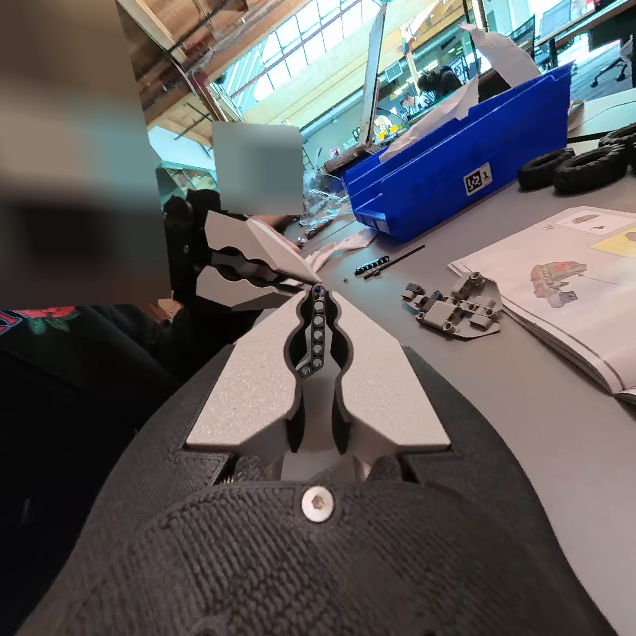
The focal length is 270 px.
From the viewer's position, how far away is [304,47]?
16.287 ft

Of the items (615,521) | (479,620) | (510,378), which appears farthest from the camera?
(510,378)

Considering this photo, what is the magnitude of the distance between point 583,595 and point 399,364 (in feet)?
0.181

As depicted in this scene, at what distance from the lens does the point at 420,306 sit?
25.7 cm

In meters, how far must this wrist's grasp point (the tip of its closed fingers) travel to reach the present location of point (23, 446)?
0.232

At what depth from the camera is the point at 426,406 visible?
7.2 centimetres

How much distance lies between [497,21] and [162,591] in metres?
6.891

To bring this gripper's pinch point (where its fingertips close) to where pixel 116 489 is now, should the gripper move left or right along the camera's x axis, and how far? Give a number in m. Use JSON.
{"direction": "left", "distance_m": 0.042}

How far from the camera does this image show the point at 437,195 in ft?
1.292

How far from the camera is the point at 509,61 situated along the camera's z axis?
1.350 feet

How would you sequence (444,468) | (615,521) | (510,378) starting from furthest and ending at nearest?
(510,378) → (615,521) → (444,468)

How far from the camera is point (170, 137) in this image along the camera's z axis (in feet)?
16.056

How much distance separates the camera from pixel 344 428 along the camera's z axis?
7.2cm

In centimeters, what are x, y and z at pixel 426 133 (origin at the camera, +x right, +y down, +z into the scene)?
(22.1, -37.5, 54.3)

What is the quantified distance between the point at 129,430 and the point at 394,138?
450.8cm

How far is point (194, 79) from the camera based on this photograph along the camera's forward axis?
3997mm

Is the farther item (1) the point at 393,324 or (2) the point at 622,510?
(1) the point at 393,324

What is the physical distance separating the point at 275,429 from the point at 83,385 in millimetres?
278

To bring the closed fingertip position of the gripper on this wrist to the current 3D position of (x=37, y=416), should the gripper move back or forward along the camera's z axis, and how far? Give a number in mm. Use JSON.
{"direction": "forward", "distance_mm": 51}

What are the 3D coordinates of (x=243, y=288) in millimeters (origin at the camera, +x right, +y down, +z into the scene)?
(-49, -19, 176)

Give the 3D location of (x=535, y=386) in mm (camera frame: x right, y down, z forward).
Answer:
(125, 39, 153)

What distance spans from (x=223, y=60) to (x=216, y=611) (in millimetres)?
5770

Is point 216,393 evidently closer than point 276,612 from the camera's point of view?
No

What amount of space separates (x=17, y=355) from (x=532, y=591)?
0.333 meters

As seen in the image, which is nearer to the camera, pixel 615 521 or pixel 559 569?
pixel 559 569

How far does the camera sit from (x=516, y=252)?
0.841ft

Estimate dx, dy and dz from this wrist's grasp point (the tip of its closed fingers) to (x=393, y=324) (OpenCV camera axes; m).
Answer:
(0.077, 0.021, 0.119)
